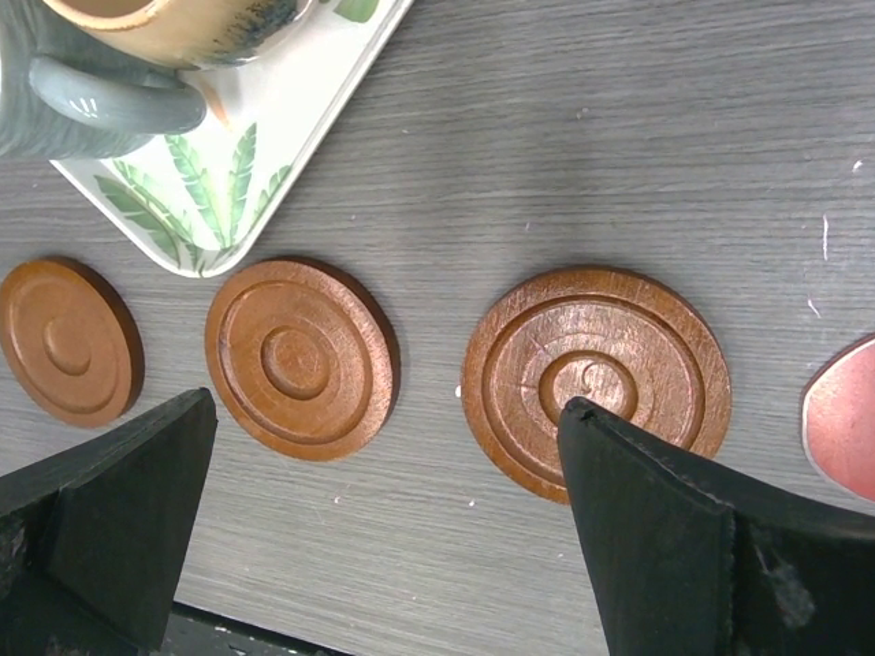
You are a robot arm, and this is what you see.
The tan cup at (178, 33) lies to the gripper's left.
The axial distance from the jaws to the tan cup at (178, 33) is 11.0 cm.
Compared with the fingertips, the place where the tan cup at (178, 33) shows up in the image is higher.
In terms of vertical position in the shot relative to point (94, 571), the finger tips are further up.
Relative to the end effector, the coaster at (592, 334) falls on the right.
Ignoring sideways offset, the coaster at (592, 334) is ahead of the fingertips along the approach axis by 7.3 cm.
